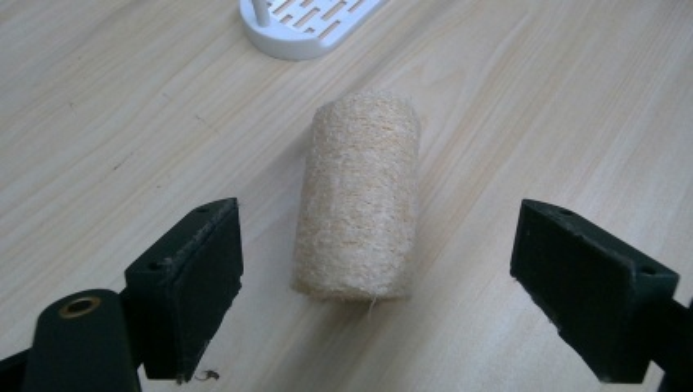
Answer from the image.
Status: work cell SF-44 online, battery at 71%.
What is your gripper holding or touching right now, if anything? Nothing; the jaws are open.
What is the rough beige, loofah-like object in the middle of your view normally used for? It is normally used for scrubbing or washing.
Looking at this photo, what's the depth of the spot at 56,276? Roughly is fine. Around 16cm.
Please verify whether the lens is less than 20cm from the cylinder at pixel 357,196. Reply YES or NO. YES.
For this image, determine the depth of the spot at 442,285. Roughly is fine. Around 16cm.
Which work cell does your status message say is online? SF-44
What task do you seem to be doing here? I seem to be getting ready to pick up the beige, loofah-like cylinder from the table.
